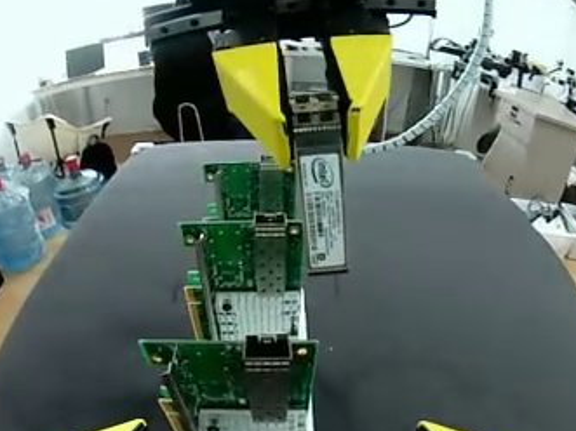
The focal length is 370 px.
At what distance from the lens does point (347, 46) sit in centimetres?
15.6

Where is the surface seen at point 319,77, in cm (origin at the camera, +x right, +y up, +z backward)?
(23.6, 106.8, -266.0)

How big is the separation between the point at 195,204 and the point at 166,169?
146 mm

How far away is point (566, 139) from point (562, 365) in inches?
75.84

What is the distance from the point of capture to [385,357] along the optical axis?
289mm

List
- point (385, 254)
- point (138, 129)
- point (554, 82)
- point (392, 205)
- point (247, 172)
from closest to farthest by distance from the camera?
1. point (247, 172)
2. point (385, 254)
3. point (392, 205)
4. point (554, 82)
5. point (138, 129)

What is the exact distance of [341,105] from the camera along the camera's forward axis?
5.89 inches

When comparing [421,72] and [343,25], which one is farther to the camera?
[421,72]

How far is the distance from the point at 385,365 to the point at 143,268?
274 mm

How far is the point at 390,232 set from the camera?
1.485ft

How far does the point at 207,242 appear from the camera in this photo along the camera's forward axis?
7.44 inches

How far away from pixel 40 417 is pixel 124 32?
3.207 metres

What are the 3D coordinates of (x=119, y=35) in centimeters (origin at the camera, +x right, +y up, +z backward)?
(-138.6, 161.7, -263.3)

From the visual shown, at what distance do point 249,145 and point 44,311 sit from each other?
47.4cm

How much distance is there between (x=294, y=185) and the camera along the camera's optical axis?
253mm

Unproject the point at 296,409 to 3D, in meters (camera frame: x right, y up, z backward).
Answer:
(0.004, -0.082, -0.140)

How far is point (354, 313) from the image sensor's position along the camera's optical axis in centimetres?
33.3

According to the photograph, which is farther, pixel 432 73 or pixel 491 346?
pixel 432 73

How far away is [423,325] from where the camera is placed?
0.320m

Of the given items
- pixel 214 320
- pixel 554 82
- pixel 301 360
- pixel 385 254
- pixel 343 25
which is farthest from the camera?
pixel 554 82

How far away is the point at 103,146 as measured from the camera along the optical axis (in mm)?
1991

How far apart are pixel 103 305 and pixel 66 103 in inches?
122.92

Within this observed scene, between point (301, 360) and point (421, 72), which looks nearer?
point (301, 360)
